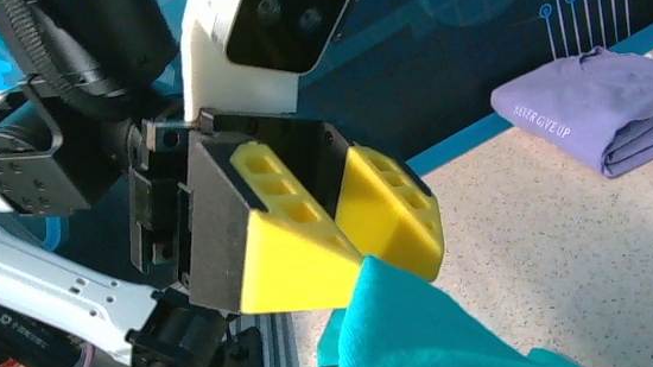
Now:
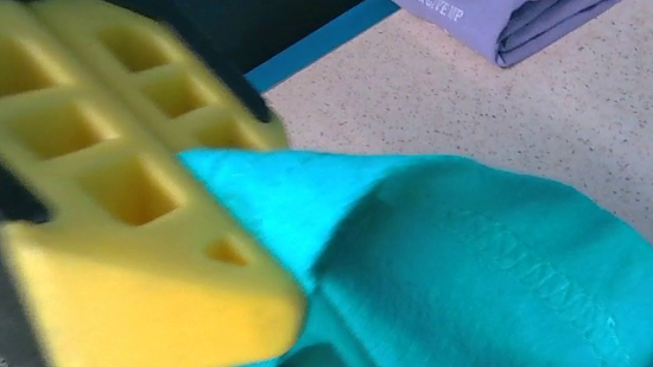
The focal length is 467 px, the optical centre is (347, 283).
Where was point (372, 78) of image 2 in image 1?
[483, 186]
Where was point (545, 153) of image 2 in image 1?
[651, 258]
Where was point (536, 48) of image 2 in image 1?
[643, 160]
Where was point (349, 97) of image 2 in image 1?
[462, 202]
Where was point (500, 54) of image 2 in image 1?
[606, 165]
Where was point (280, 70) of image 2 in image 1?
hidden
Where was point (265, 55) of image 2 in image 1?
hidden
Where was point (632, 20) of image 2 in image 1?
out of view
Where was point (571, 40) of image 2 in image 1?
out of view
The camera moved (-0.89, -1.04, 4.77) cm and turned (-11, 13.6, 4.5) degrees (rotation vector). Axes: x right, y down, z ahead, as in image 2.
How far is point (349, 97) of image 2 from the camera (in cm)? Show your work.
In image 1: (462, 202)
Lens distortion: small
Corrected for the turn = (462, 202) rotated by (11, -13.6, -4.5) degrees = (341, 104)
Parallax in x = 341 − 349 = -8 px, too small to triangulate
Depth ≈ 51.6 cm
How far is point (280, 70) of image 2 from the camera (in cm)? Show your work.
In image 1: hidden, so can't triangulate
Depth ≈ 59.6 cm
